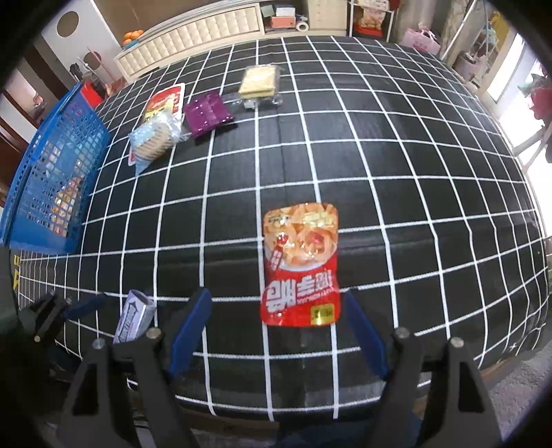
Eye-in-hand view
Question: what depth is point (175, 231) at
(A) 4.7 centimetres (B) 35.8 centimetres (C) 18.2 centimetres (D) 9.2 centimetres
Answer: C

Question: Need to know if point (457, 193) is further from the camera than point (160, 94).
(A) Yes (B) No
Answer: B

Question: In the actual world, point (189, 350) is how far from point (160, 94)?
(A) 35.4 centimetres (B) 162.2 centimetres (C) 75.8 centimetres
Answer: A

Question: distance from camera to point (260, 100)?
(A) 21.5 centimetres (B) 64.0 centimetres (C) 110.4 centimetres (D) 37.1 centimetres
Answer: A

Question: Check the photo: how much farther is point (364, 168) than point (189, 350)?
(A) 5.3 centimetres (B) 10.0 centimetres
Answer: B

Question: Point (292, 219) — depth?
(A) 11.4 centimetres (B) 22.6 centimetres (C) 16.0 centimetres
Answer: C

